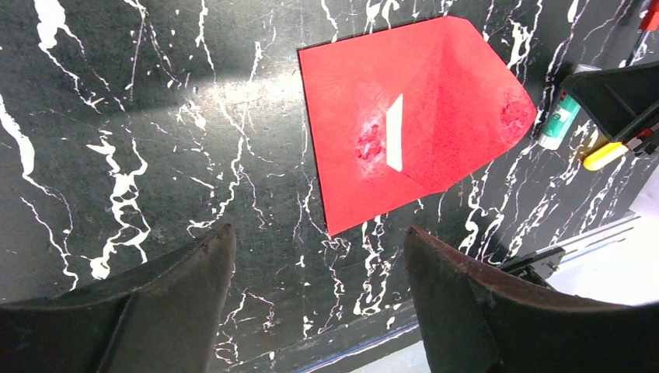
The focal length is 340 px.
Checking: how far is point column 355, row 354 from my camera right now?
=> I'd say 46.4 centimeters.
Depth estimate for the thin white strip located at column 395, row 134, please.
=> 27.3 centimeters or so.
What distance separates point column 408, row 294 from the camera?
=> Somewhere near 43.3 centimeters.
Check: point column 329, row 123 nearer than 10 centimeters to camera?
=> No
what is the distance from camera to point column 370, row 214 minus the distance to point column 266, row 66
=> It's 10.8 centimeters farther away.
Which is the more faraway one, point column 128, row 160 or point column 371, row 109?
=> Point column 371, row 109 is further.
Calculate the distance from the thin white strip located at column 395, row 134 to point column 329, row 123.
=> Best guess: 6.1 centimeters.
